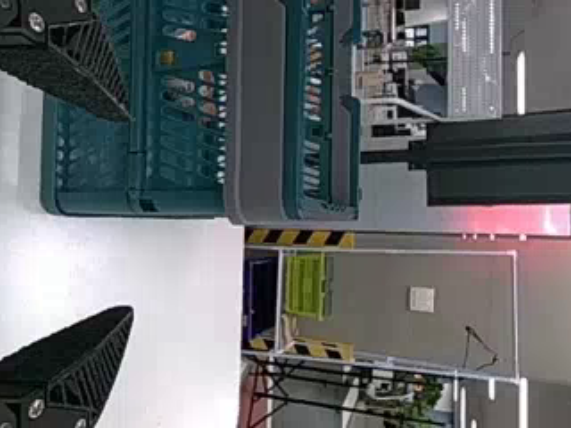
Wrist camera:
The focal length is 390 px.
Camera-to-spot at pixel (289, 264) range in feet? 6.5 feet
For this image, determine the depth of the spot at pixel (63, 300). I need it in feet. 1.2 feet
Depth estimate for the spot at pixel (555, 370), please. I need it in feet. 6.2 feet
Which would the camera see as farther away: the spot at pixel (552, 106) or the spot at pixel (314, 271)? the spot at pixel (552, 106)
